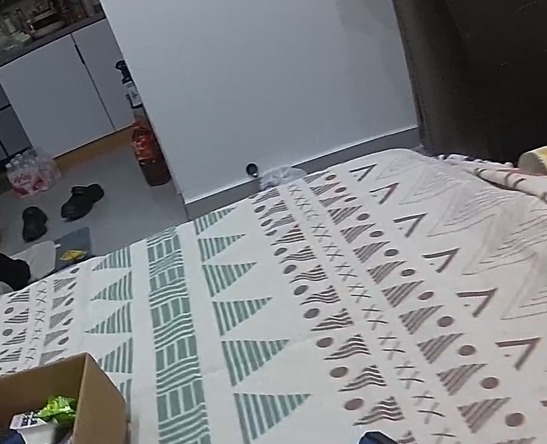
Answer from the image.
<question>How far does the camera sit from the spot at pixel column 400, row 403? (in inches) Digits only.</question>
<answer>16.6</answer>
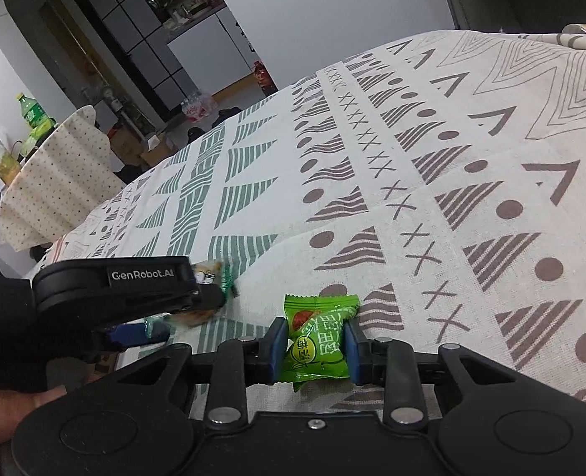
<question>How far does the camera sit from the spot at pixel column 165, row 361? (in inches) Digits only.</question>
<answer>3.2</answer>
